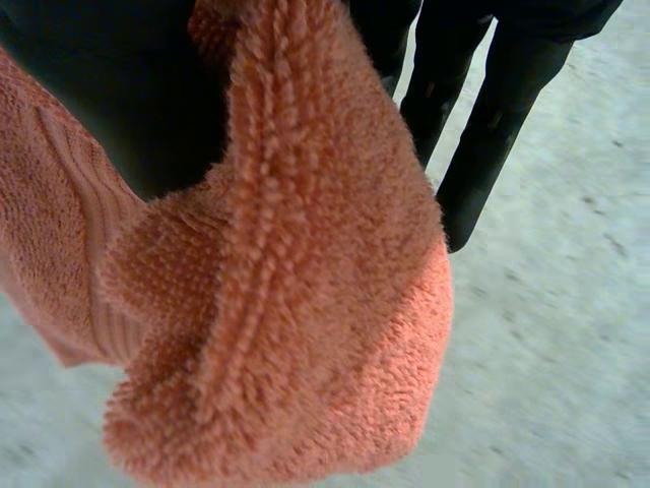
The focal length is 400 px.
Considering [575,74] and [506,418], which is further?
[575,74]

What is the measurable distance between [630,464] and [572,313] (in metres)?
0.18

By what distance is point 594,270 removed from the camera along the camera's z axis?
563mm

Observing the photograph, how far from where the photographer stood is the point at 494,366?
0.51 meters

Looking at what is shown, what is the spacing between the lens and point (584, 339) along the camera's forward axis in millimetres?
526

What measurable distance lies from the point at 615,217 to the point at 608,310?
0.495ft

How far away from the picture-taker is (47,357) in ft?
1.55

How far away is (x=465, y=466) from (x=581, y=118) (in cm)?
57.3

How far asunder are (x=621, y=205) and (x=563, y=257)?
142 mm

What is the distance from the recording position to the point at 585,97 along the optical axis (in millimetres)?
679

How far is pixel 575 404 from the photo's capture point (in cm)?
49.5

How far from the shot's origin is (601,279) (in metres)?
0.56

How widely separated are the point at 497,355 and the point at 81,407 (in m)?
0.51

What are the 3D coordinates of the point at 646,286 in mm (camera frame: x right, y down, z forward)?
(458, 64, 559)

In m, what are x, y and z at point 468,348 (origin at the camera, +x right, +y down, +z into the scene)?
(0.189, 0.138, 0.512)

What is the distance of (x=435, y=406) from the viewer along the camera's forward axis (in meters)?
0.48

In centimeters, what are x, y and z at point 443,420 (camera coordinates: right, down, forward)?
(14.7, 21.6, 47.9)

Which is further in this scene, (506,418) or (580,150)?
(580,150)

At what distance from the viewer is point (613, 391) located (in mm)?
504

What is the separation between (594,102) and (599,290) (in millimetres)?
339

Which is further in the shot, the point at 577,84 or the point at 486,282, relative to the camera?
the point at 577,84
